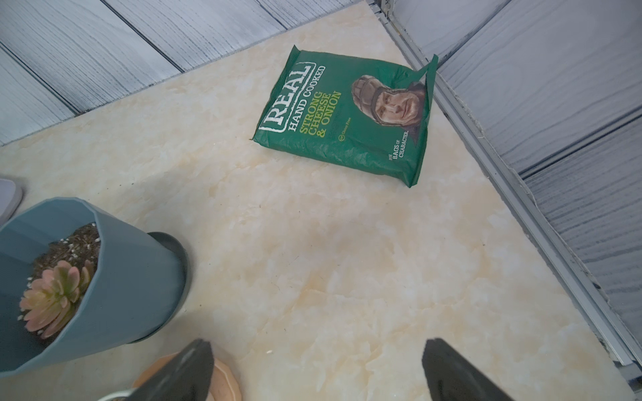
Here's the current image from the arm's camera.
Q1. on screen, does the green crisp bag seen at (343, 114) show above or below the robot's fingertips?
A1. Above.

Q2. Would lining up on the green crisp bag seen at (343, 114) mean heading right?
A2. Yes.

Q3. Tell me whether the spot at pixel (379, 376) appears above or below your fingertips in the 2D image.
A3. Below.

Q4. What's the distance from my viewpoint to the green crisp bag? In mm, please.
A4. 316

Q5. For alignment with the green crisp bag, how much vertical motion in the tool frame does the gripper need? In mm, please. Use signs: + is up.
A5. 57

